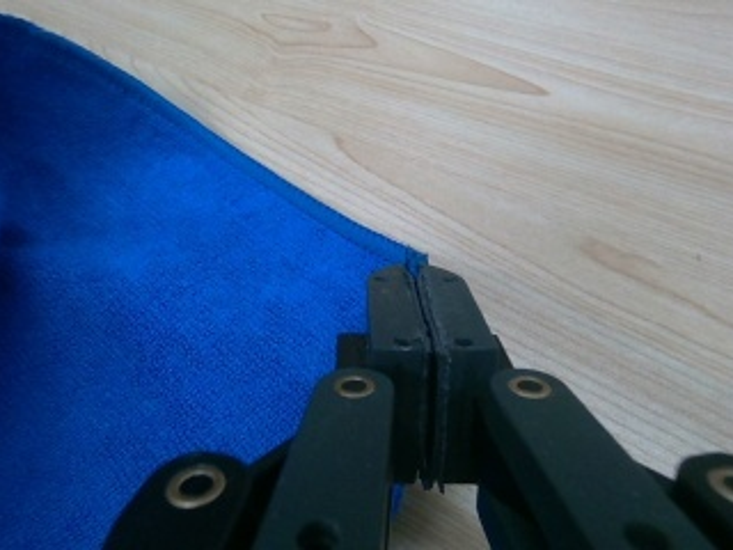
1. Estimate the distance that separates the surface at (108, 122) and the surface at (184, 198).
Roughly 4.5 cm.
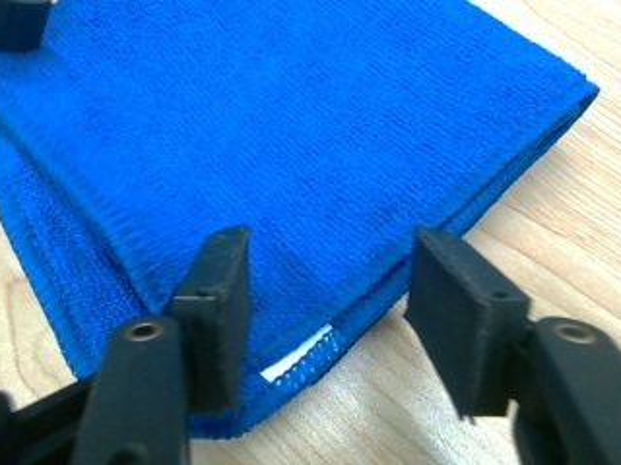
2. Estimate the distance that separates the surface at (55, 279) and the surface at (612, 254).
Roughly 16.0 cm.
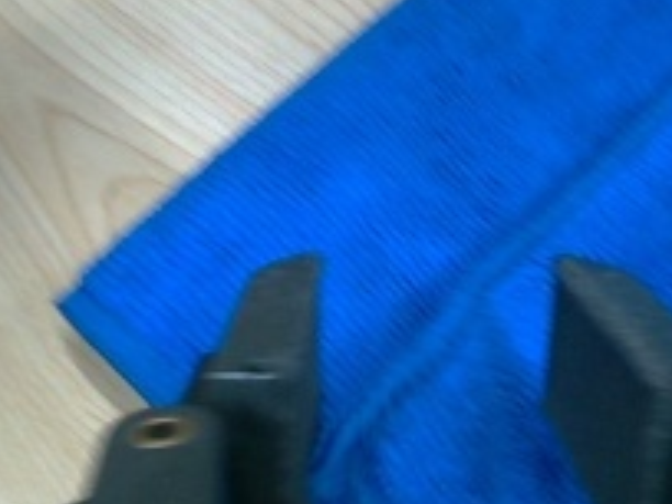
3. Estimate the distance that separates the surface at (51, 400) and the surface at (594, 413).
Roughly 10.4 cm.
